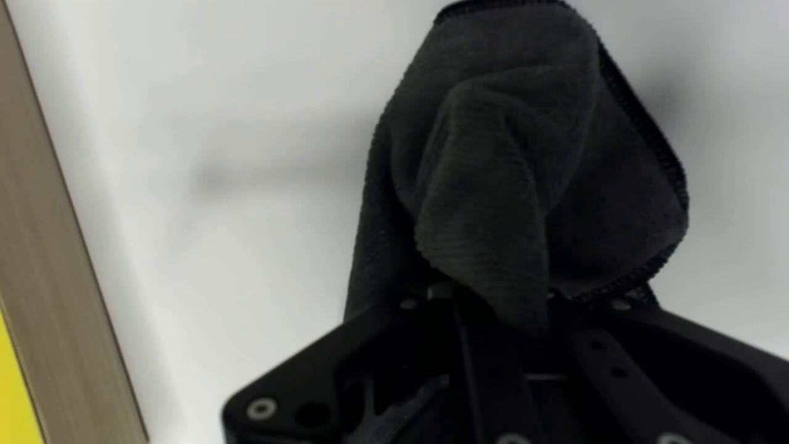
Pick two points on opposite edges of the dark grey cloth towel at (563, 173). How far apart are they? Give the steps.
Real span ≈ 9.7 cm
Opposite edges: (371, 147), (686, 191)
Apparent span = sqrt((686 - 371)^2 + (191 - 147)^2) = 318 px
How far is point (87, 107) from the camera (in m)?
0.167
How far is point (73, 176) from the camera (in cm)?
17.2
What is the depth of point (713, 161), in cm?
17.1
